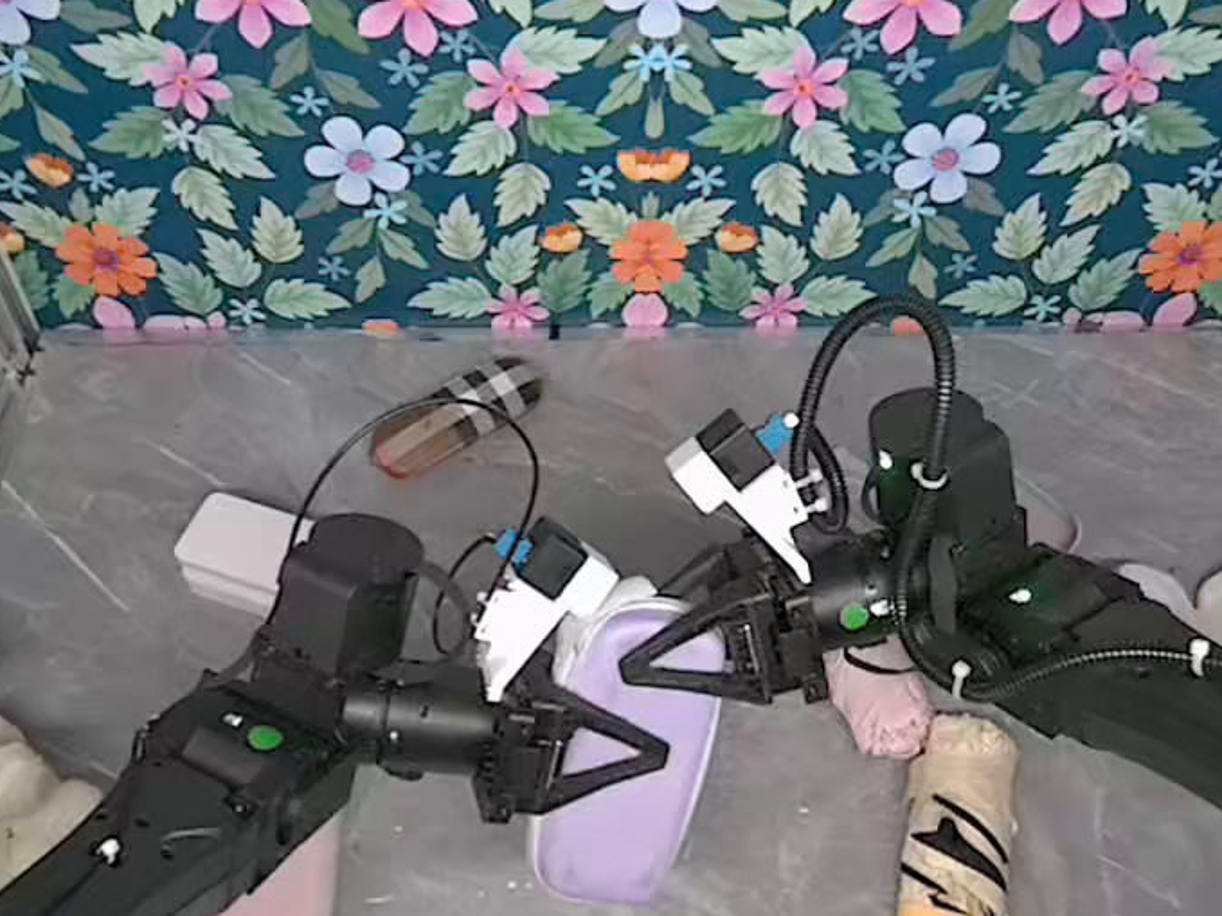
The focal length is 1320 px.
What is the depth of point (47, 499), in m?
1.114
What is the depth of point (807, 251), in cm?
119.8
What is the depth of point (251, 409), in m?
1.183
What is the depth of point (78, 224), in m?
1.172
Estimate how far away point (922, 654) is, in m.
0.662
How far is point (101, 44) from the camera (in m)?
1.031
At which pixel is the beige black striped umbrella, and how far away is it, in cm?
(967, 771), 91.2 cm
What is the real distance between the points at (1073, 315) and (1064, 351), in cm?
4.8
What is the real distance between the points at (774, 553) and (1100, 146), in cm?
62.9
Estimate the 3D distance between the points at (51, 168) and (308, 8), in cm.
28.1
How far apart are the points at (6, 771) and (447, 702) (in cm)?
32.2
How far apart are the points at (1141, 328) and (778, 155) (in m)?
0.423
